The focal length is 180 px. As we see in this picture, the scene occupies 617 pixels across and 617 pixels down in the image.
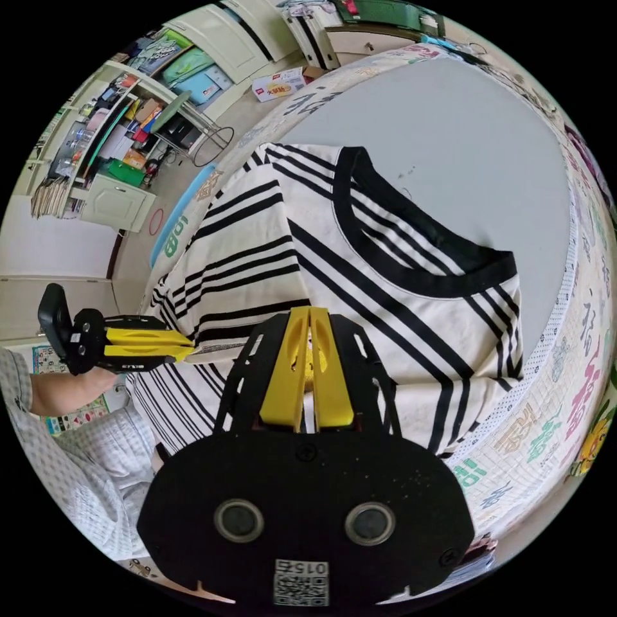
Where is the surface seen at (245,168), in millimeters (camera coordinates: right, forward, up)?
(-81, 174, 180)

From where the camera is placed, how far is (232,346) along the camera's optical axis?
0.207 meters

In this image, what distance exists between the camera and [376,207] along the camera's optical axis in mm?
161

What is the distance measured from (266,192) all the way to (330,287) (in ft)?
0.447

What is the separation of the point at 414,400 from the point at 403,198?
0.666 feet

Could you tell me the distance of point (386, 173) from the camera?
0.156 metres

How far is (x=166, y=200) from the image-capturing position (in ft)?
3.957

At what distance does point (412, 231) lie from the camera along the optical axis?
0.152 meters

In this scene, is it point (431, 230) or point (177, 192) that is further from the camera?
point (177, 192)

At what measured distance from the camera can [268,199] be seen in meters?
0.185

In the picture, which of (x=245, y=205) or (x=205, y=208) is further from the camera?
(x=205, y=208)

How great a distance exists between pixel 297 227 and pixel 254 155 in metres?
0.113

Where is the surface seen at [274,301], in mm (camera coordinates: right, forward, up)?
(-39, 192, 15)

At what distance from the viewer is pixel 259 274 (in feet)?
0.646

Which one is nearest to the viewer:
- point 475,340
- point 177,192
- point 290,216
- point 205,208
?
point 475,340

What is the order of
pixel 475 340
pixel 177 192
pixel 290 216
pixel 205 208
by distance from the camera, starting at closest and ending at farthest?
pixel 475 340
pixel 290 216
pixel 205 208
pixel 177 192

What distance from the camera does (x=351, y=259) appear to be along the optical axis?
170 millimetres

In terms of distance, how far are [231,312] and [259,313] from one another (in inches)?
1.65

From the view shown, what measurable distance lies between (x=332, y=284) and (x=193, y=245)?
0.672ft

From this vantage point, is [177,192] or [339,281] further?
[177,192]

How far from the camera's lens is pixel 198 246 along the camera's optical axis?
0.218 metres

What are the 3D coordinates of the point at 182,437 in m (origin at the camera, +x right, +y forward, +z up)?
(-0.277, 0.284, -0.261)

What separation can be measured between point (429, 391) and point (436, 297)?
9.0 cm
